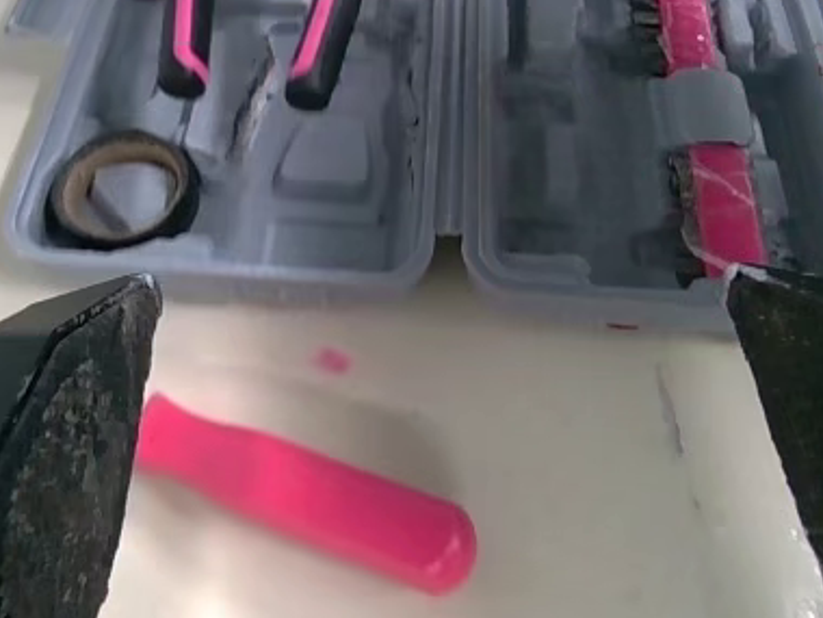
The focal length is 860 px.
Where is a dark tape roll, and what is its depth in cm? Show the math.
Pixel: (120, 148)
Edges: (45, 208), (195, 171)
Span in pixels = √((195 - 45)² + (208 - 171)²) = 154 px
True span ≈ 4.3 cm
Distance from the camera = focal length · true span / span in pixels = 860 · 4.3 / 154 = 24.0 cm
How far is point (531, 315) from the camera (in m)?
0.22
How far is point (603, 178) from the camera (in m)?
0.25
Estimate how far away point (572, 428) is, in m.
0.22
